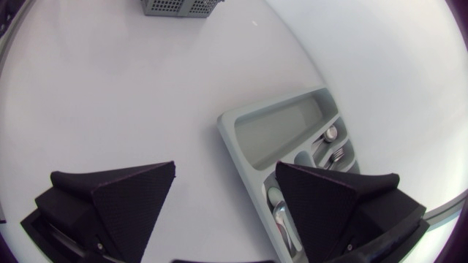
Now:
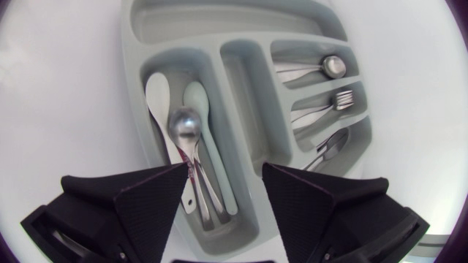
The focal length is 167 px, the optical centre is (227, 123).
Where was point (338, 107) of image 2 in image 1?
[335, 160]
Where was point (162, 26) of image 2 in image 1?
[244, 143]
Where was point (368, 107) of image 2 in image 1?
[355, 155]
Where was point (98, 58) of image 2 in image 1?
[208, 177]
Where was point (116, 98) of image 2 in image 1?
[233, 204]
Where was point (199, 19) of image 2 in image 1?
[262, 131]
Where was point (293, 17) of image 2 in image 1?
[302, 103]
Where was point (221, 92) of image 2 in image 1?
hidden
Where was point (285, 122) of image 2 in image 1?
hidden
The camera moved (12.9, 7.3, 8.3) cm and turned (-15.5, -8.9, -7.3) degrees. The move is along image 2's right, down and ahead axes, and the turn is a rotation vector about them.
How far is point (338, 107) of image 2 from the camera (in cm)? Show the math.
In image 1: (335, 160)
Lens distortion: too large to triangulate
Depth by eye ~ 24.6 cm
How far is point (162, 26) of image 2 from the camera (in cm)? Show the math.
In image 1: (244, 143)
Lens distortion: too large to triangulate
Depth by eye ~ 14.5 cm
